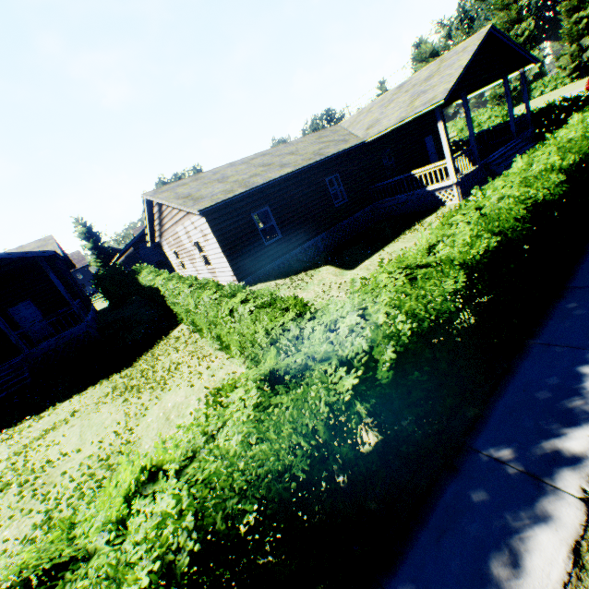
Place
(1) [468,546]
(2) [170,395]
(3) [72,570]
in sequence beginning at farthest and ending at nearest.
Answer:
(2) [170,395], (1) [468,546], (3) [72,570]

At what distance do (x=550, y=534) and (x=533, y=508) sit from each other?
0.22 m

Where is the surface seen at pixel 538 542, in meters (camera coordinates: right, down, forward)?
(2.17, 2.20, 2.63)

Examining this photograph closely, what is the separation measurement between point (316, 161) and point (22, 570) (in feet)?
48.0

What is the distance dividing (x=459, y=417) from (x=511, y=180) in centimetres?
519

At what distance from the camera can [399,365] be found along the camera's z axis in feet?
11.8

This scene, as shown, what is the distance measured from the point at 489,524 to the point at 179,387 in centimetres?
756

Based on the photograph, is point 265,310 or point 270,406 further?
point 265,310

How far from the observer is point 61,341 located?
13.7 meters

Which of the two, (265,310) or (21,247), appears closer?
(265,310)

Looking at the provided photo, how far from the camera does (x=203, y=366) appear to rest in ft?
29.4

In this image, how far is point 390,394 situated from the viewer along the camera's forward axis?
128 inches

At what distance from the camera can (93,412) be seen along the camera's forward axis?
28.4 ft

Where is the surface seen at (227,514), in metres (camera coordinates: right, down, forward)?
(-0.53, 1.73, 2.33)

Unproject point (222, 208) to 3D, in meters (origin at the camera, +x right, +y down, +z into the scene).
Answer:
(-3.14, -3.77, 12.81)

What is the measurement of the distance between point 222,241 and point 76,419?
8017 mm

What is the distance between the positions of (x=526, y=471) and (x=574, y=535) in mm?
615

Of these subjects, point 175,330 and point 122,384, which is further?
point 175,330

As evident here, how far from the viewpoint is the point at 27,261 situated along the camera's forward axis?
12900mm

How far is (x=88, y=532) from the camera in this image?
2588 mm

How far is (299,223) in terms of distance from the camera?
15072 mm

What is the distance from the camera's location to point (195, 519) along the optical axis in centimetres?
237

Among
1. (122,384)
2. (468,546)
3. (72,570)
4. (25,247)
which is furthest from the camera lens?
(25,247)
